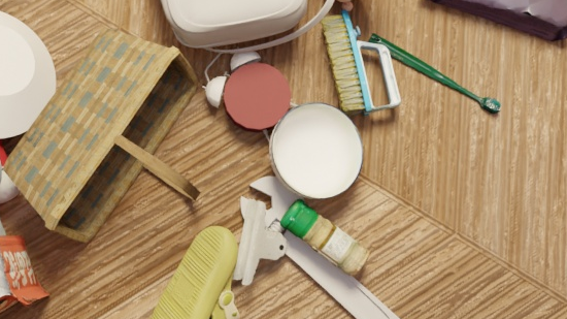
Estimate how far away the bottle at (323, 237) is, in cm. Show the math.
Edges: (286, 209), (363, 266)
Physical size parallel to the image plane ≈ 11.6 cm
Size in pixels = √((363 − 286)² + (266 − 209)²) = 96 px
Focal length ≈ 950 px
Depth = focal length × physical size ÷ size in pixels = 950 × 11.6 ÷ 96 = 114.8 cm
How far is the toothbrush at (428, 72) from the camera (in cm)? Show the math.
Edges: (368, 38), (500, 111)
Physical size parallel to the image plane ≈ 19.3 cm
Size in pixels = √((500 − 368)² + (111 − 38)²) = 151 px
Depth = focal length × physical size ÷ size in pixels = 950 × 19.3 ÷ 151 = 121.4 cm
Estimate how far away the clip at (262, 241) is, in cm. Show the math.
Edges: (256, 199), (248, 285)
Physical size parallel to the image plane ≈ 10.4 cm
Size in pixels = √((256 − 248)² + (285 − 199)²) = 86 px
Depth = focal length × physical size ÷ size in pixels = 950 × 10.4 ÷ 86 = 114.9 cm
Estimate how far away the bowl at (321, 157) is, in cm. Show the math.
Edges: (316, 102), (316, 199)
Physical size parallel to the image plane ≈ 11.9 cm
Size in pixels = 199 − 102 = 97 px
Depth = focal length × physical size ÷ size in pixels = 950 × 11.9 ÷ 97 = 116.5 cm
